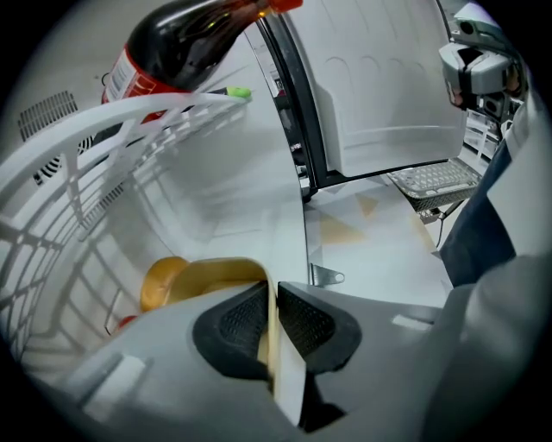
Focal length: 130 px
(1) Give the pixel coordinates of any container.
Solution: (212, 274)
